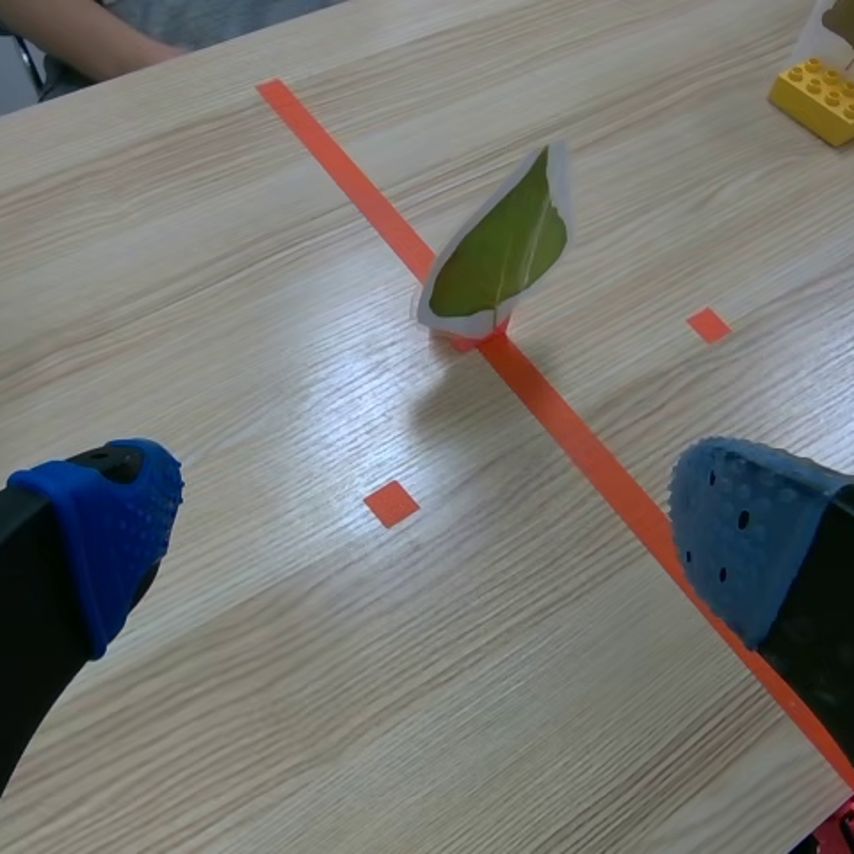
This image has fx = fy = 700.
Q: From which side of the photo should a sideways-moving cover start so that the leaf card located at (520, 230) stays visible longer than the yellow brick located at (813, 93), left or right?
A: right
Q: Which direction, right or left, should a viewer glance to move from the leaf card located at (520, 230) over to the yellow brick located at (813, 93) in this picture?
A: right
